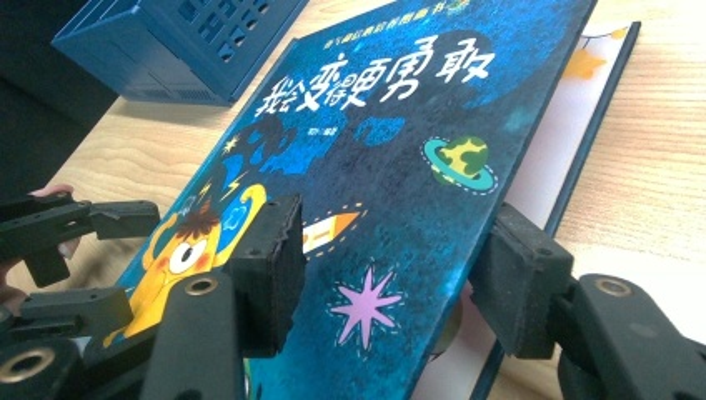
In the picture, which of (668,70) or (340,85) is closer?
(668,70)

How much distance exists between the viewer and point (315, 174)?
0.510 ft

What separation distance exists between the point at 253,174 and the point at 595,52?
6.53 inches

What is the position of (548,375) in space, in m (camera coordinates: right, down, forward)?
(0.056, 0.050, 0.102)

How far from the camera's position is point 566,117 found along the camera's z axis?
13.8cm

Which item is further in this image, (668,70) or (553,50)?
(668,70)

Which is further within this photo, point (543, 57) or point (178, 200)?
point (178, 200)

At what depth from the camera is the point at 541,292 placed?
0.07 metres

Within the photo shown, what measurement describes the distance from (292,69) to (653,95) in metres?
0.20

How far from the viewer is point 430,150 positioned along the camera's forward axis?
0.11m

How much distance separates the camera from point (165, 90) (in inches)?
13.35

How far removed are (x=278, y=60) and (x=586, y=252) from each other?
0.777ft

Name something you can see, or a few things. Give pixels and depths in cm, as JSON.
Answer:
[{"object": "rack", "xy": [175, 42], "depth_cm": 25.2}]

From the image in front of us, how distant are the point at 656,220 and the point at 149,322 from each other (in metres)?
0.21

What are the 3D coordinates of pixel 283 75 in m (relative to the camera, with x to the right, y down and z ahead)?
(-0.047, -0.086, 0.250)

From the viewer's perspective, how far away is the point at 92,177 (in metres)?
0.37

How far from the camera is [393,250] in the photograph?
0.296 ft

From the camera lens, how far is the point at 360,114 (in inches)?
6.48
